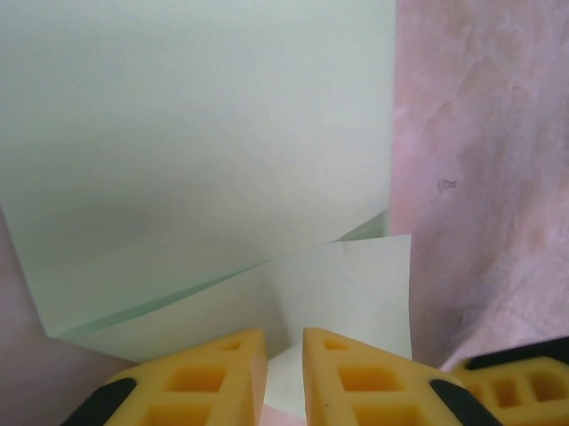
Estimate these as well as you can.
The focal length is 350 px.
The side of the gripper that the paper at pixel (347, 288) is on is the right.
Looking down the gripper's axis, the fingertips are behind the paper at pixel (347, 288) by 2 centimeters.
